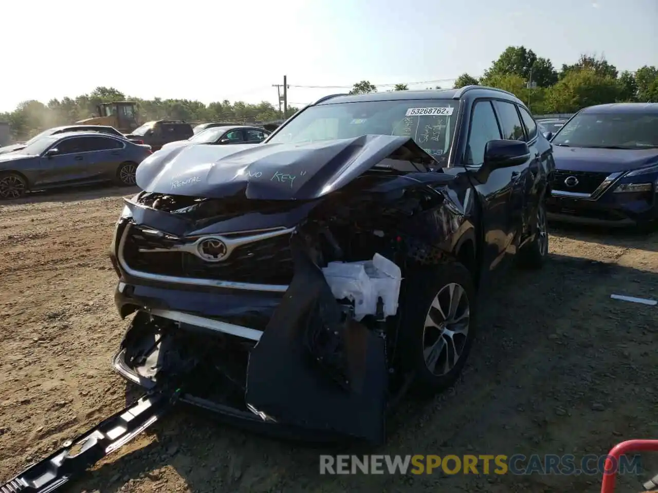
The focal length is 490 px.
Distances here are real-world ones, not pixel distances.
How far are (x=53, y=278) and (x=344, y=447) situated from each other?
4.49 m

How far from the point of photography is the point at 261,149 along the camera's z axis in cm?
307

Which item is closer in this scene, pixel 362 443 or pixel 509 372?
pixel 362 443

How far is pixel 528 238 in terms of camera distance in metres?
4.97

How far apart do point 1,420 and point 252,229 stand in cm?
196

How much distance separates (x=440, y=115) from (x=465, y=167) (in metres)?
0.50

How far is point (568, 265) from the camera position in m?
5.72

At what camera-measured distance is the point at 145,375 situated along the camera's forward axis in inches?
109

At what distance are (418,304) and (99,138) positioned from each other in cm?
1259

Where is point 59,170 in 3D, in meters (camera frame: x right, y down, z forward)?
(-6.58, -1.85, 11.99)

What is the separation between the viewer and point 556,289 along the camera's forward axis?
16.2 feet

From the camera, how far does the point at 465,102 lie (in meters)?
3.68

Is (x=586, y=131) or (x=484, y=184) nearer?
(x=484, y=184)

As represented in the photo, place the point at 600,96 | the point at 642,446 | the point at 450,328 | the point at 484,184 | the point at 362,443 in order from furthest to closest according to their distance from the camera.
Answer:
the point at 600,96 > the point at 484,184 > the point at 450,328 > the point at 362,443 > the point at 642,446

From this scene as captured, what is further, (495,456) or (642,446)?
(495,456)

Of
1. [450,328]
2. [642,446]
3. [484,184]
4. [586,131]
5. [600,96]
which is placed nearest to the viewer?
[642,446]

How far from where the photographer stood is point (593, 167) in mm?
7047

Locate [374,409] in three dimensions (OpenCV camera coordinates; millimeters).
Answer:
(203, 729, 2197)

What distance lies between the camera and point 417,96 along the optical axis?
3.88 metres

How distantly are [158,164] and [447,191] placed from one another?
5.89 ft

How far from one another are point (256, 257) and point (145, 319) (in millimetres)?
986

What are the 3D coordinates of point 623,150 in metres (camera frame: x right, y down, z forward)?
(4.49, -1.46, 7.50)

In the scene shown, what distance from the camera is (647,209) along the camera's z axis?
22.1 ft
